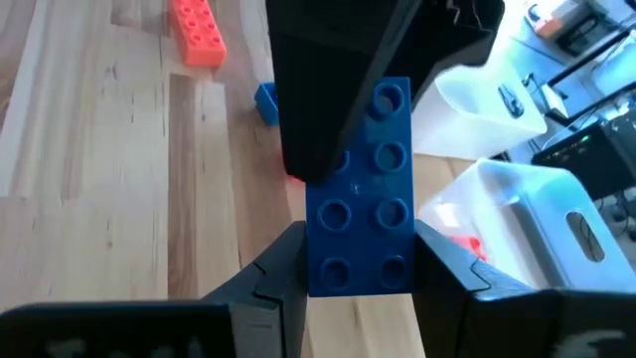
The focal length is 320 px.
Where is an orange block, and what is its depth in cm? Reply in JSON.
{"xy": [197, 34], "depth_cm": 26.4}
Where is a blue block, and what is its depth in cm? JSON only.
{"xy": [361, 219], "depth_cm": 9.3}
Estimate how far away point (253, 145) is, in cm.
26.8
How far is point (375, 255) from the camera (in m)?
0.092
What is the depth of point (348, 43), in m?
0.072
